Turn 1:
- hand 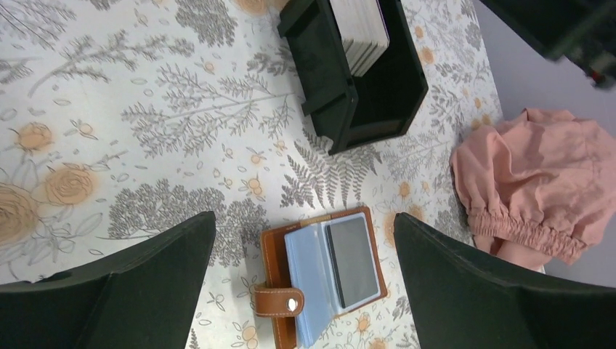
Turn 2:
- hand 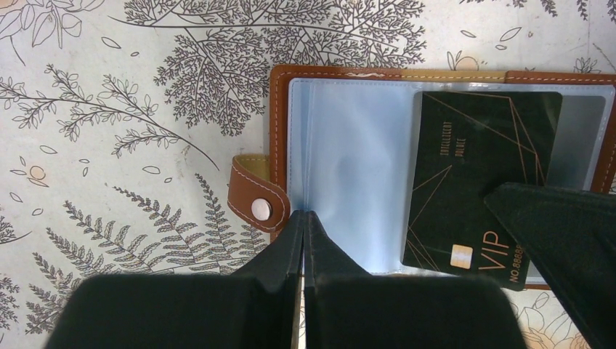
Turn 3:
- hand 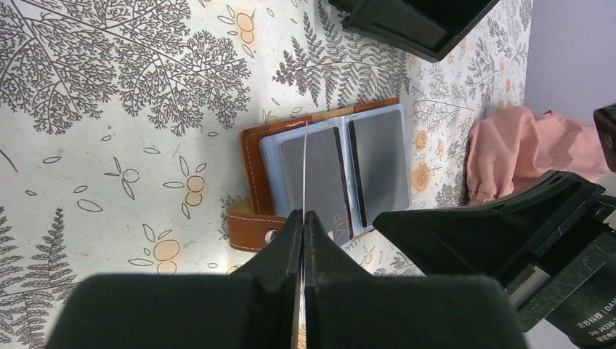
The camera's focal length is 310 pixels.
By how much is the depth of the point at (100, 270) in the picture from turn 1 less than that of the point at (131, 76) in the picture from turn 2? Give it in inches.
2.6
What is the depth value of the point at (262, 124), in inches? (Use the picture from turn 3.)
7.5
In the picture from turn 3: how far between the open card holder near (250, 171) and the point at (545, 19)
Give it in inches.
25.8
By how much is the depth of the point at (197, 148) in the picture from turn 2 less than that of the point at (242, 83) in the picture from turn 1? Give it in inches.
6.3
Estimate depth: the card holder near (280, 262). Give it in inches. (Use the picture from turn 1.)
10.3
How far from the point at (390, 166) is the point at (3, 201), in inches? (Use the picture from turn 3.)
9.0
